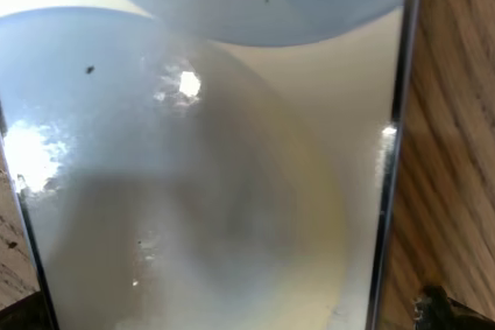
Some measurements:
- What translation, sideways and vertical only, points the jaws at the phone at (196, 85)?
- 0.9 cm to the left, then 5.6 cm up
